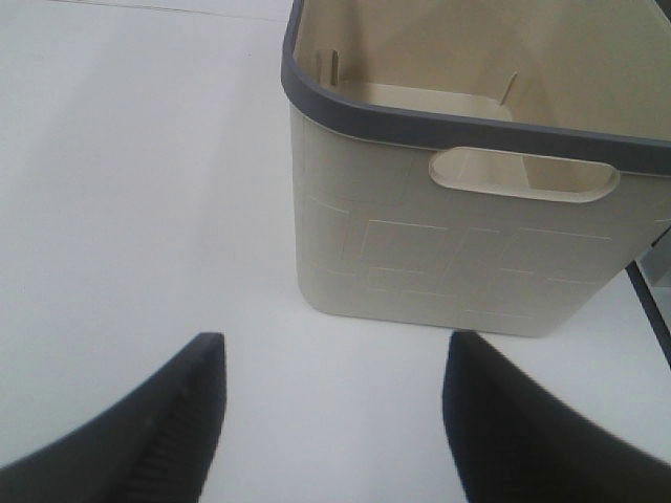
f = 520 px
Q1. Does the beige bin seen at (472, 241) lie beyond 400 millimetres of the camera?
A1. no

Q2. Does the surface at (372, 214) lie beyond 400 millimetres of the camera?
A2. no

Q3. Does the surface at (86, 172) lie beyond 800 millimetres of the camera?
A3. no

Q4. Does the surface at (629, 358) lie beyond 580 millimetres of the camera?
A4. no

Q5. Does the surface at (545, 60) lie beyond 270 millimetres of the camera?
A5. yes

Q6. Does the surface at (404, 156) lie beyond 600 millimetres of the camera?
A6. no

